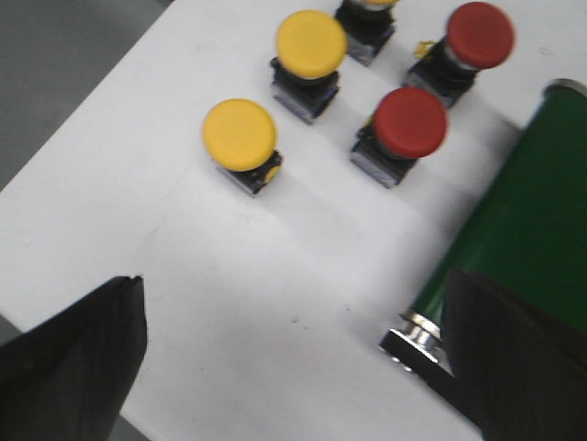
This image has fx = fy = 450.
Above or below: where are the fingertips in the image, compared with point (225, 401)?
above
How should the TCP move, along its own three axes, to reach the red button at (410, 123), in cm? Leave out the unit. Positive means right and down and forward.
6.2, -2.8, 13.4
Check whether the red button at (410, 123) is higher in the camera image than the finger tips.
yes
